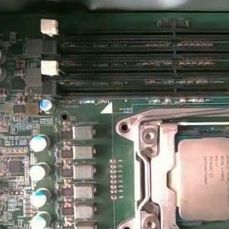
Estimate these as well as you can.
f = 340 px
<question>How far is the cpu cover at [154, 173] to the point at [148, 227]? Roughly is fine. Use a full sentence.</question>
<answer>From the cpu cover at [154, 173] to the point at [148, 227] it is 29 millimetres.</answer>
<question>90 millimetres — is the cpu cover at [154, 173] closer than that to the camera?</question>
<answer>no</answer>
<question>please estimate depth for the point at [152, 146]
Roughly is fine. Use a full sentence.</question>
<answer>The picture puts the point at [152, 146] at a depth of 178 millimetres.</answer>
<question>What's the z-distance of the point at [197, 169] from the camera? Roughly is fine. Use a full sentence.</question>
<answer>The distance between the lens and the point at [197, 169] is 172 millimetres.</answer>
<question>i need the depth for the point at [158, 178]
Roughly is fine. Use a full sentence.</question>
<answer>The z-distance from the camera to the point at [158, 178] is 174 millimetres.</answer>
